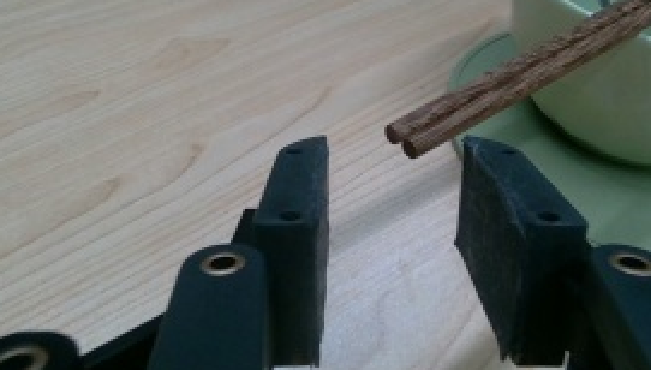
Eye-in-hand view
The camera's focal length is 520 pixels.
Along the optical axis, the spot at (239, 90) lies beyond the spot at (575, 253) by 0.164 m.
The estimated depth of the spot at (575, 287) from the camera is 0.071 m.
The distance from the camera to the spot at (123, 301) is 0.166 m.
